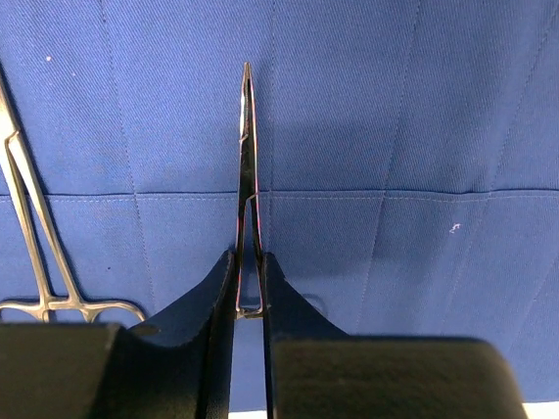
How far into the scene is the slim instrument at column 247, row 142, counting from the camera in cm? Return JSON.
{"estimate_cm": 12.6}
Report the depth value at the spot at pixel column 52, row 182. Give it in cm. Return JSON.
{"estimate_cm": 12.8}
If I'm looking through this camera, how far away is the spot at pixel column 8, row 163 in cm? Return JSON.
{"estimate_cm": 12.2}
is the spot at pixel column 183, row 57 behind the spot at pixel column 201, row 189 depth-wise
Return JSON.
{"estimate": false}
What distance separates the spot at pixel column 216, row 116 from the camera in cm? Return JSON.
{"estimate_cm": 12.2}
